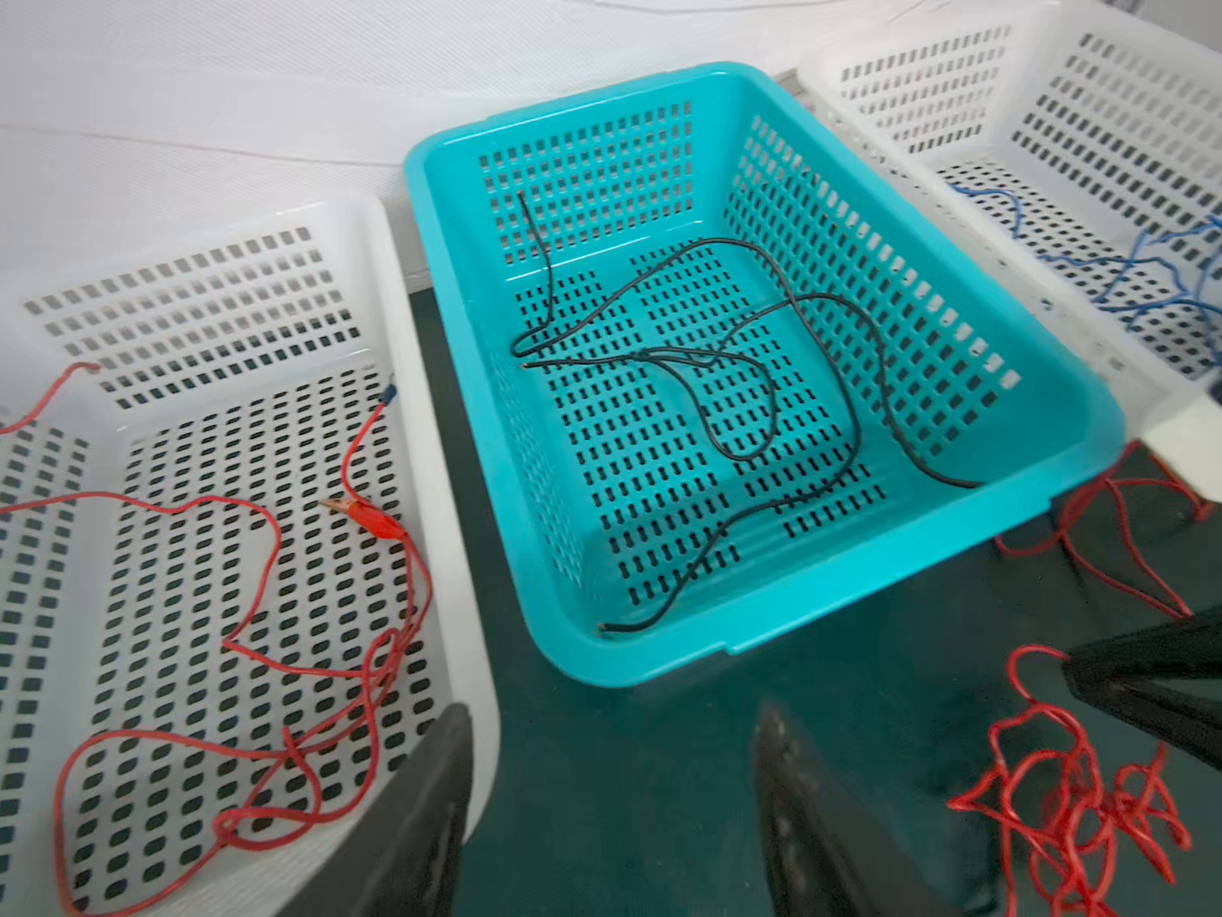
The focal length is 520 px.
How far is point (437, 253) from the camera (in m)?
0.29
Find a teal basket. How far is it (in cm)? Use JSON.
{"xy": [652, 164], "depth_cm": 40.7}
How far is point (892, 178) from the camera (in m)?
0.32
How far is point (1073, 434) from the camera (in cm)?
22.1
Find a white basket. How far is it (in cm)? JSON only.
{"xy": [60, 617], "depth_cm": 28.5}
